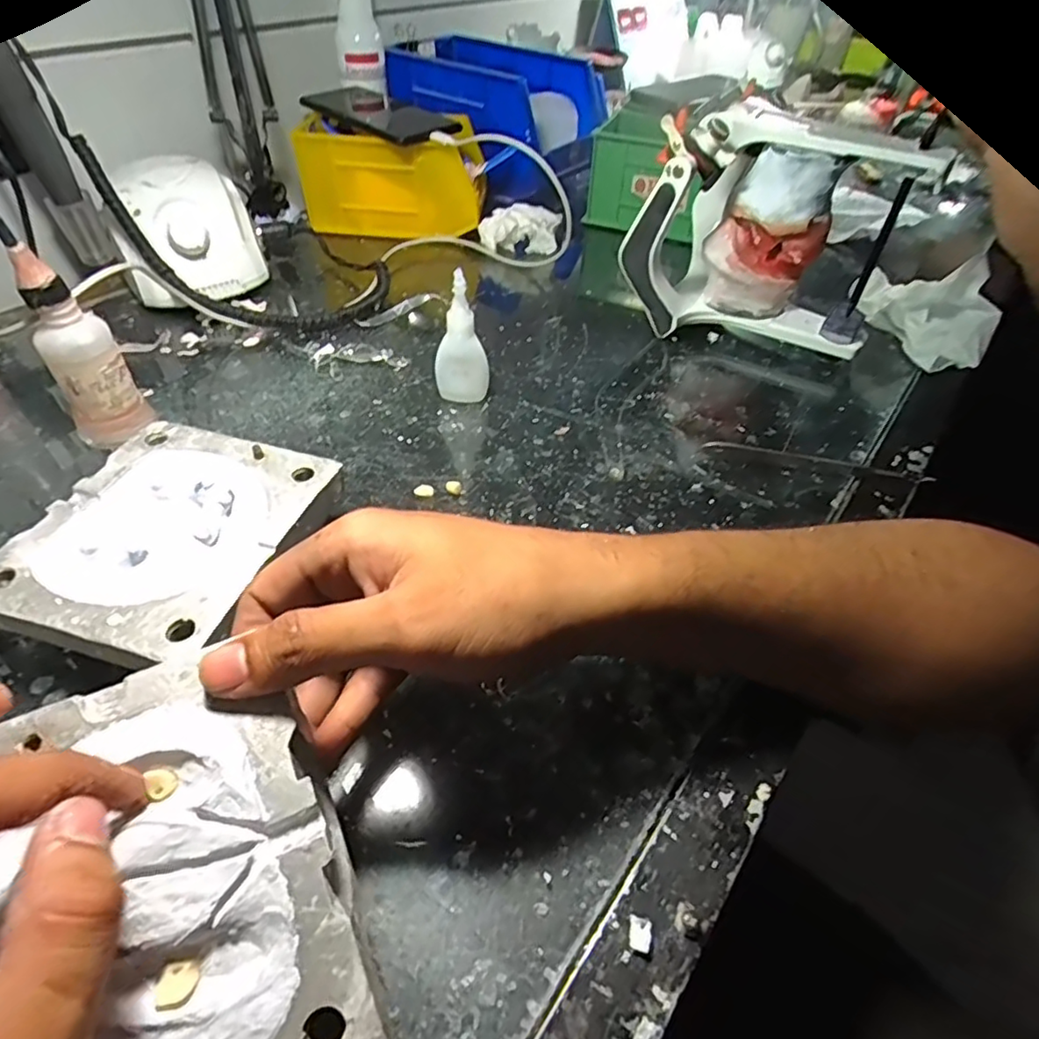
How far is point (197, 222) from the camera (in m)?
0.47
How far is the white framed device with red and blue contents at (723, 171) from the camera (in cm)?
46.3
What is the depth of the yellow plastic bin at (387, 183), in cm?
60.3
